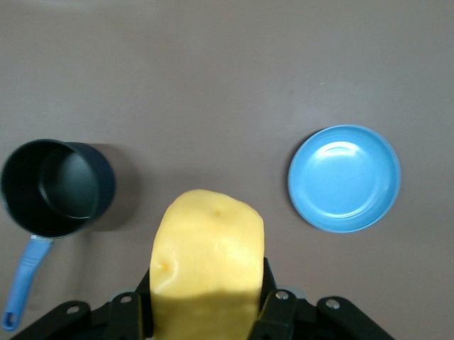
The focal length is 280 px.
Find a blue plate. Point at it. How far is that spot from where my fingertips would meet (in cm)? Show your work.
Where the fingertips would meet: pixel (210, 270), depth ≈ 16.4 cm
Blue plate: pixel (345, 178), depth ≈ 51.2 cm
Forward = object depth − fingertip depth = 51.2 − 16.4 = 34.8 cm
Right of the fingertips ≈ 23.0 cm
Down from the fingertips ≈ -4.7 cm
Distance = √(forward² + right² + down²) = √(34.8² + 23.0² + (-4.7)²) = 42.0 cm
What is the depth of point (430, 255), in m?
0.522
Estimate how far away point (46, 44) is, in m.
0.516
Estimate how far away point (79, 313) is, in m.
0.103
